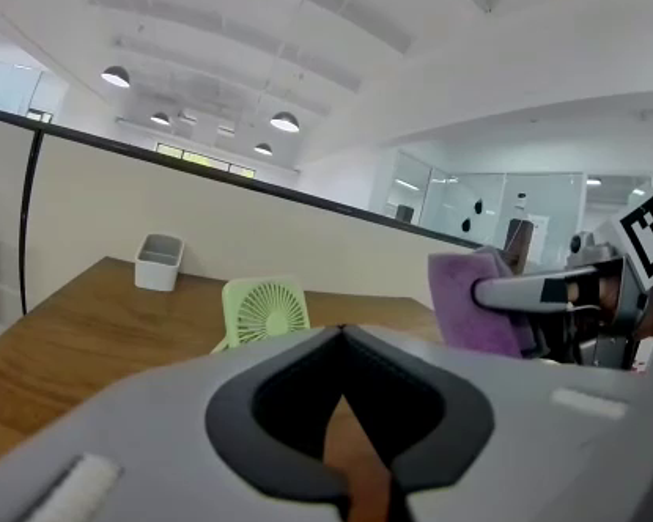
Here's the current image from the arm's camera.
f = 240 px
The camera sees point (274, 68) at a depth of 3.621 m.
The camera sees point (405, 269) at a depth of 0.887 m.
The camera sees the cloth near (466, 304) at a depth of 0.194 m.
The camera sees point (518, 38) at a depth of 1.236 m.
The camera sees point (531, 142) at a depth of 2.569 m.
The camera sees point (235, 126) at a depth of 5.241 m.
